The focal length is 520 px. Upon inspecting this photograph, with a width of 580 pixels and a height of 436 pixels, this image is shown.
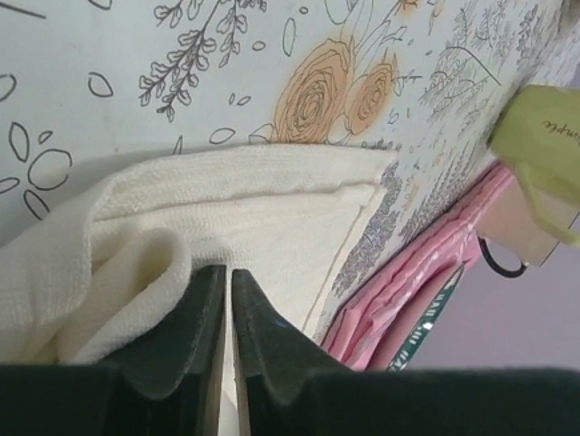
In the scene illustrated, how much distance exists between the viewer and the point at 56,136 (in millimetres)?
80

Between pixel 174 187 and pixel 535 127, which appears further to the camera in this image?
pixel 535 127

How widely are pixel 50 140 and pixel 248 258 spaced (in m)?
0.09

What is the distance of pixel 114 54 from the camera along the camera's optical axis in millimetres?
81

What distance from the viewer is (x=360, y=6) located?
142mm

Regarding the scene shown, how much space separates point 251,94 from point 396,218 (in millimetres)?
206

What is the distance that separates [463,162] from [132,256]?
1.082ft

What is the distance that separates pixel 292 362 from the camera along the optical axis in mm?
81

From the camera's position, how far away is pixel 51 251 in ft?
0.29

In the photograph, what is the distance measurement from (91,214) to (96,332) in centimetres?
2.3

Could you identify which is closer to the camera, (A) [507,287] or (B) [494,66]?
(B) [494,66]

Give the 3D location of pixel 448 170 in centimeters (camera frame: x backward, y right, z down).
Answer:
(-36.6, 10.6, -3.2)

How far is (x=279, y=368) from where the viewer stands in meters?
0.08

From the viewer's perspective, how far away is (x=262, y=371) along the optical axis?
7.5 centimetres

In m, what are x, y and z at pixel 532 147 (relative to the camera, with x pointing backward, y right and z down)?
(-0.411, 0.180, -0.053)

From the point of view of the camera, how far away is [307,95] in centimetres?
14.3

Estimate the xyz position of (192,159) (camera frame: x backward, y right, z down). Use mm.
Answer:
(-114, -22, -13)

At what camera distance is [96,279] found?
4.08 inches

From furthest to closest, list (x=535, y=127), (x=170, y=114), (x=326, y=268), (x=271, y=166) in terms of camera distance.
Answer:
(x=535, y=127)
(x=326, y=268)
(x=271, y=166)
(x=170, y=114)

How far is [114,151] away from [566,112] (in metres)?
0.39

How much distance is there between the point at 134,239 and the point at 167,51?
0.04 metres

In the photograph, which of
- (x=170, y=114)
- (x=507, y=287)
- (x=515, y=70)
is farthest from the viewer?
(x=507, y=287)

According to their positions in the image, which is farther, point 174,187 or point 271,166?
point 271,166
